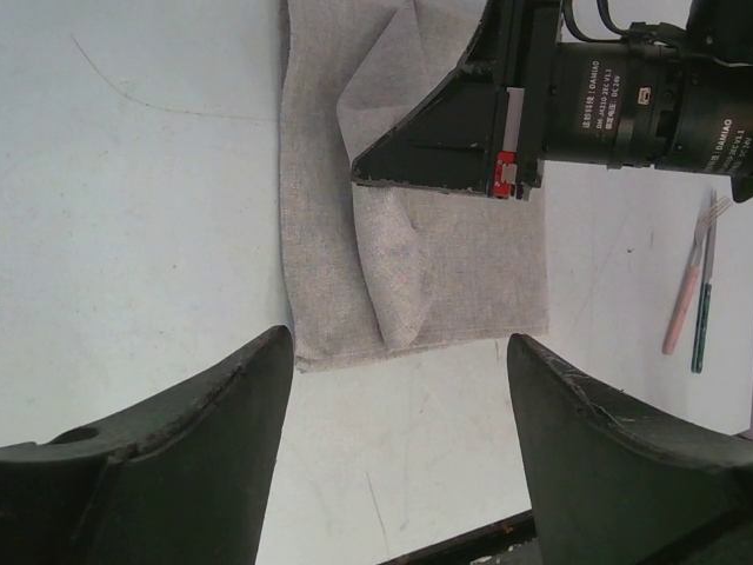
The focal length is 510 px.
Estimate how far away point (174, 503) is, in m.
0.074
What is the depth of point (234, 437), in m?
0.100
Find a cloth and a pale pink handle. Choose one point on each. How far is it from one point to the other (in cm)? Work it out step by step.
Cloth: pixel (415, 264), depth ≈ 33.9 cm
Pale pink handle: pixel (692, 273), depth ≈ 61.8 cm
Gap in the image plane ≈ 34.8 cm
Depth gap = 61.8 − 33.9 = 27.9 cm
Distance = √(gap in the image plane² + depth gap²) = √(34.8² + 27.9²) = 44.6 cm
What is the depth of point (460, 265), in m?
0.397
